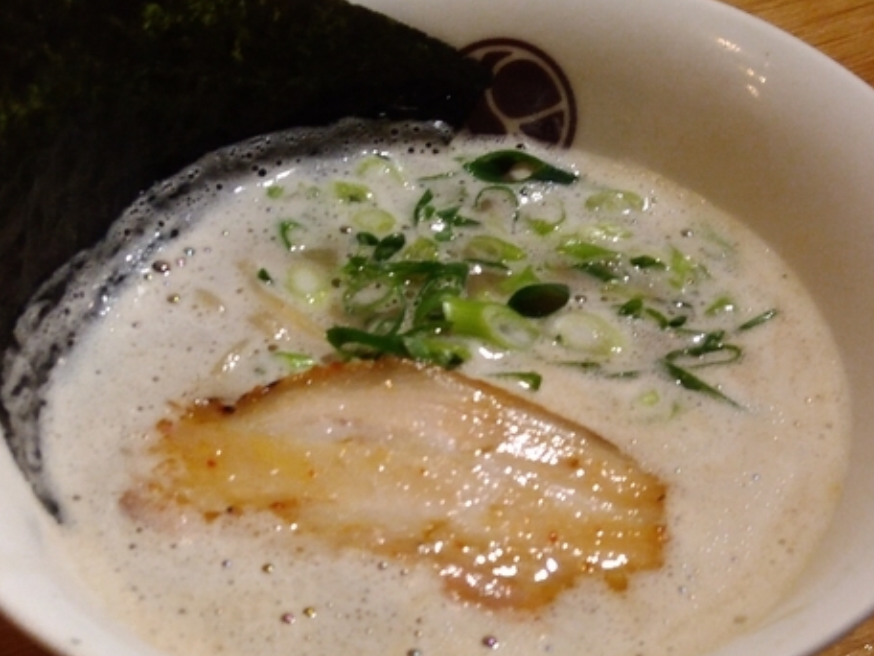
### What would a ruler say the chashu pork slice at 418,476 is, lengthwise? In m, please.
about 0.09 metres

